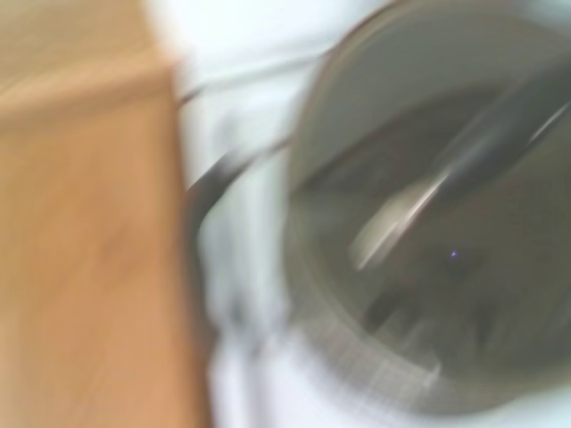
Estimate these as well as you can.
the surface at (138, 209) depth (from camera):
32.6 cm
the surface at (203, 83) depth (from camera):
34.8 cm
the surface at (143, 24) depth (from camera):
35.5 cm
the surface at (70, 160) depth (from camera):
33.4 cm
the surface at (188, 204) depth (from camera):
32.9 cm
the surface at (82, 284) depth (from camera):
31.6 cm
